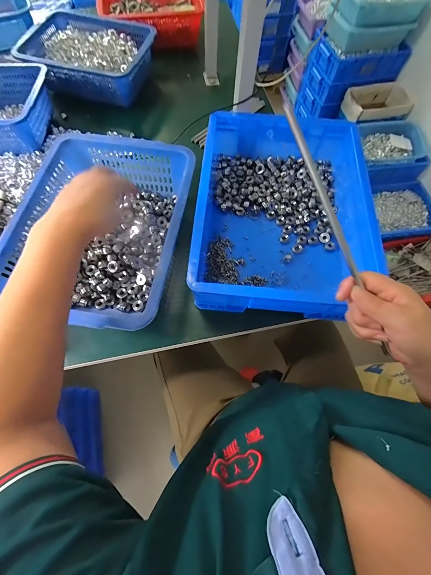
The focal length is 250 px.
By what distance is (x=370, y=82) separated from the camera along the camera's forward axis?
1.50 metres

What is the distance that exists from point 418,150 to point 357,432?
1781 millimetres

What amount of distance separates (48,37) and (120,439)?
1442 millimetres

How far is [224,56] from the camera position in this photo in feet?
2.34

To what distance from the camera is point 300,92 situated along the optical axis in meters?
1.71

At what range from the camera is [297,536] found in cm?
14.5

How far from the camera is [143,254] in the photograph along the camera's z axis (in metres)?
0.48

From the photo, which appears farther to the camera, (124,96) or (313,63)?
(313,63)

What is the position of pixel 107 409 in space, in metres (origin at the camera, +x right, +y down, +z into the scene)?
(-0.500, 0.561, 1.146)

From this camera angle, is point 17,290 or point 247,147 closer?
point 17,290

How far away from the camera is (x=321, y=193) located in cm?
25.9

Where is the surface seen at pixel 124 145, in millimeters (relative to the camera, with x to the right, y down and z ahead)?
(-176, -273, 478)

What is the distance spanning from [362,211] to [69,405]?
0.98 m

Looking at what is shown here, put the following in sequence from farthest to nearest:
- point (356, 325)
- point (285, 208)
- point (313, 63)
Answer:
1. point (313, 63)
2. point (285, 208)
3. point (356, 325)

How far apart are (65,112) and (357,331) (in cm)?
88.1

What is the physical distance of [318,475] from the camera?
17.7 centimetres

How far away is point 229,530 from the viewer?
17.2cm

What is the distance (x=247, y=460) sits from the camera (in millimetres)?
225

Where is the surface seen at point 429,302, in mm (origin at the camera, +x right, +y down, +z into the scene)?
(1037, 70, 1202)

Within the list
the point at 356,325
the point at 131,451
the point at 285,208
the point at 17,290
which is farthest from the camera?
the point at 131,451

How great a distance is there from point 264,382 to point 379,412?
47.4cm

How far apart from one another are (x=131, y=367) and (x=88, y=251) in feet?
3.04

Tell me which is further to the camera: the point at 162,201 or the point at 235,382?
the point at 235,382
